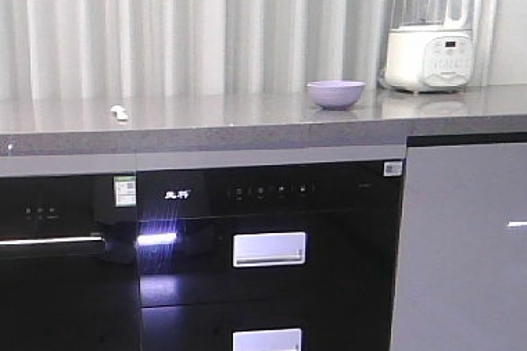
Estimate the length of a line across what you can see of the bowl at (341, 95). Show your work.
Physical size ~ 11.0 cm
Endpoints: (309, 95), (359, 95)
Apparent size = 359 - 309 = 50 px
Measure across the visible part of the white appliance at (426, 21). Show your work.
Physical size ~ 21.7 cm
Endpoints: (392, 20), (471, 23)
Apparent size = sqrt((471 - 392)**2 + (23 - 20)**2) = 79 px
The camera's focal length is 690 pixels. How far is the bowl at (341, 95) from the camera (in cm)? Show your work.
Distance from the camera = focal length * physical size / apparent size = 690 * 11.0 / 50 = 151.8 cm
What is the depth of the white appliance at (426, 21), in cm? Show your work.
Distance from the camera = focal length * physical size / apparent size = 690 * 21.7 / 79 = 189.5 cm
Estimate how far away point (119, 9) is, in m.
1.922
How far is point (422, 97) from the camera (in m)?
1.758
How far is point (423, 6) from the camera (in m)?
1.904
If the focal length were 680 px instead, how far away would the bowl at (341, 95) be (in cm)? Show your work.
Distance from the camera = focal length * physical size / apparent size = 680 * 11.0 / 50 = 149.6 cm
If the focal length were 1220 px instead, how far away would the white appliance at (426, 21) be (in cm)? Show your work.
Distance from the camera = focal length * physical size / apparent size = 1220 * 21.7 / 79 = 335.1 cm
